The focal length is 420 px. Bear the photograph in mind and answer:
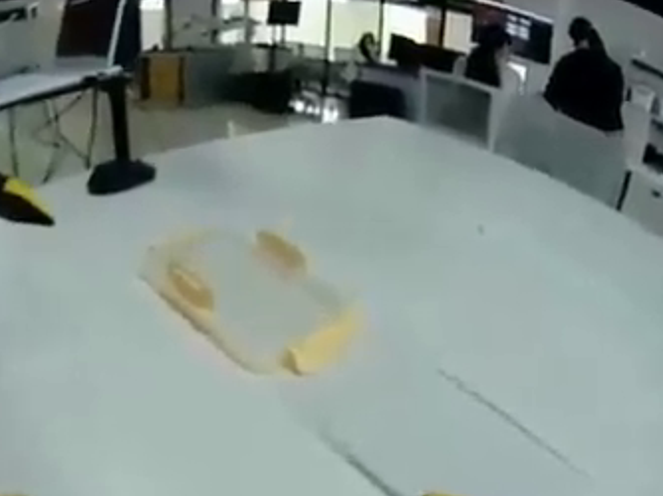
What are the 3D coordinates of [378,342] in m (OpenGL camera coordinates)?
(0.037, -0.070, -0.315)

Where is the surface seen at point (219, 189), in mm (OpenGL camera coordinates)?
(-144, 79, -537)

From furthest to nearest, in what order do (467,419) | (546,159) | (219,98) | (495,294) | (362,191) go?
(219,98), (546,159), (362,191), (495,294), (467,419)

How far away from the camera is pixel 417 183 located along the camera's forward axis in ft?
2.231

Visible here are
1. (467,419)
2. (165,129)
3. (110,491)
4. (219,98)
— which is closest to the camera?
(110,491)

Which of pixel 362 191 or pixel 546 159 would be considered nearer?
pixel 362 191

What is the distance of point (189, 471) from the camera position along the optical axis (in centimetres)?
19.1

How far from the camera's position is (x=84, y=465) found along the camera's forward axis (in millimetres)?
176

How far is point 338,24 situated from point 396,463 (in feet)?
18.355

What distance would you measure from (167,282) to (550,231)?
57.8cm

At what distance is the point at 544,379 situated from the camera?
12.08 inches

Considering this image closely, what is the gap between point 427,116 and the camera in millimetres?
2057

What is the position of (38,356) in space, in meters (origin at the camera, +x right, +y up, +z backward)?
(-0.204, -0.074, -0.236)

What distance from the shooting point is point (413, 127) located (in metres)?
1.131

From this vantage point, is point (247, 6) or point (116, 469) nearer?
point (116, 469)

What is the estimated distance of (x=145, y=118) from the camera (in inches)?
160.81

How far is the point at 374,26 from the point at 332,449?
17.829ft

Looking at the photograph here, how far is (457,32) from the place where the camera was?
171.14 inches

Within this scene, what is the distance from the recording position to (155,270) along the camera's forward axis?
34.7 centimetres

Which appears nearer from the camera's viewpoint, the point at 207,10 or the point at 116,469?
the point at 116,469

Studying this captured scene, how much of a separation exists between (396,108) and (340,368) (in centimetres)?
388.1

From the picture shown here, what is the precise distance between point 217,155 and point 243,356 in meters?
0.476

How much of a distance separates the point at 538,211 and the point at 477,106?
1.335 m
